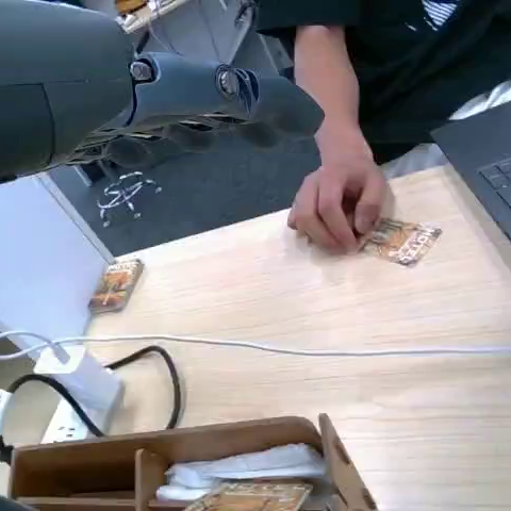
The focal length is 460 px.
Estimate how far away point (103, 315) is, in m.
0.552
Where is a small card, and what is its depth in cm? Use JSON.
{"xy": [404, 242], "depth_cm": 41.9}
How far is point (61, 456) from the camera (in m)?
0.267
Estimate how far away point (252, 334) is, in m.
0.425
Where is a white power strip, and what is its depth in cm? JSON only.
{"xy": [66, 427], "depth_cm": 41.9}
